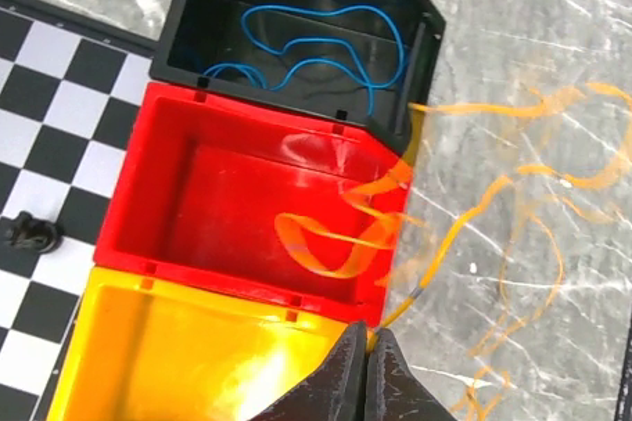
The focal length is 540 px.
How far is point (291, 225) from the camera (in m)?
0.411
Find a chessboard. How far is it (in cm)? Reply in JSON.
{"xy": [50, 83], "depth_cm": 38.8}
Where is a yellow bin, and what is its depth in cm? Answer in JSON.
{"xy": [164, 353], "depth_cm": 39.1}
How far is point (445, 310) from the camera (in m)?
0.417
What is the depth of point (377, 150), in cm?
36.0
